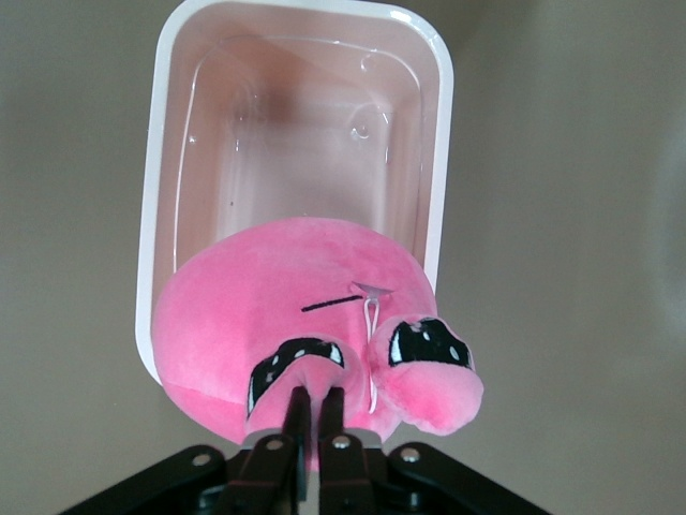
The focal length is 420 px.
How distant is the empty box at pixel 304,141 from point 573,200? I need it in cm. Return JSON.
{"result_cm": 31.9}
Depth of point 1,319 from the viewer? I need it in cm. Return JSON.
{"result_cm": 45.7}
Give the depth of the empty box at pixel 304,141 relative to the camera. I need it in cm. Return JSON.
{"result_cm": 46.4}
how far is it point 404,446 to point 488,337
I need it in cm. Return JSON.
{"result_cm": 40.2}
